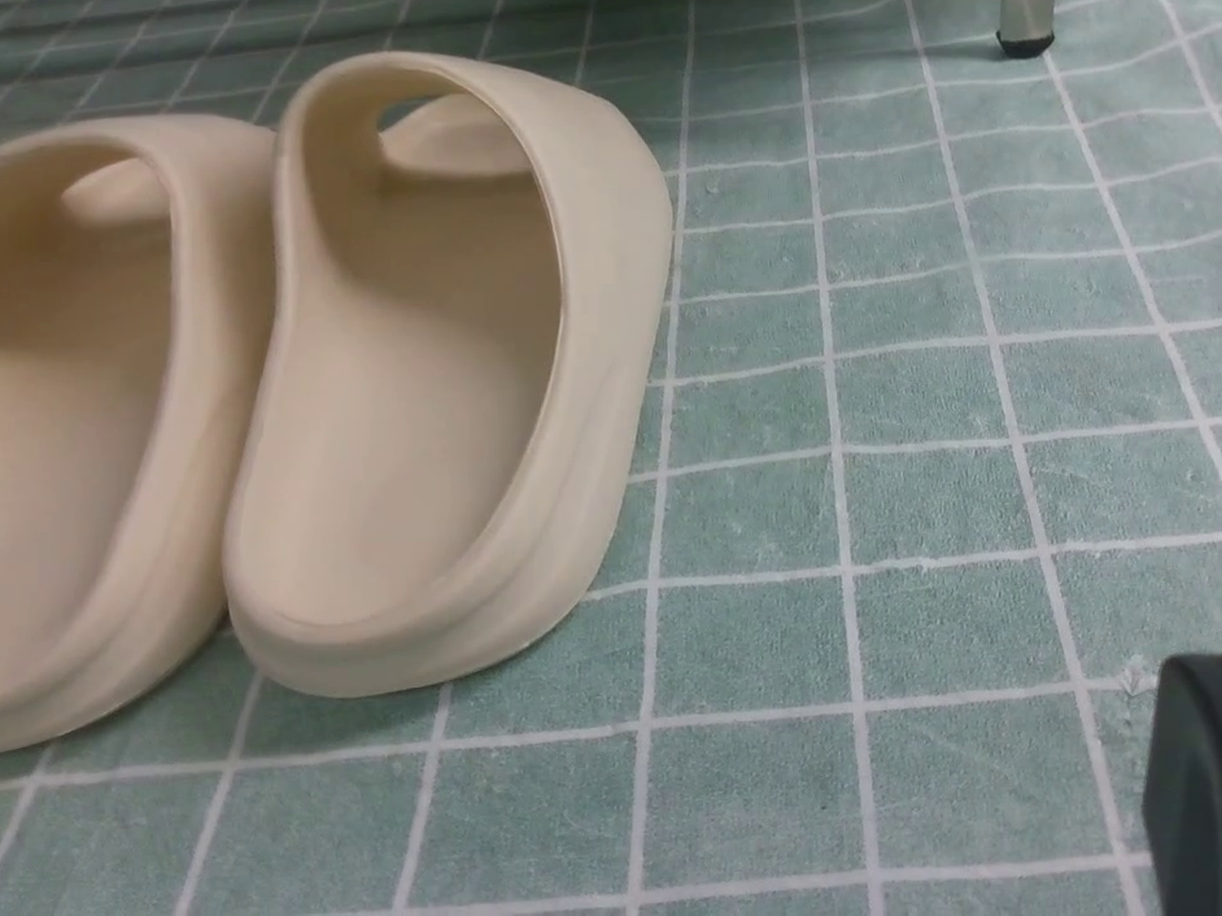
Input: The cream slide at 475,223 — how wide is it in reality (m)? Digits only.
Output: 0.096
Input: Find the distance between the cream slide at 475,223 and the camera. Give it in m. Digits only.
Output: 0.362
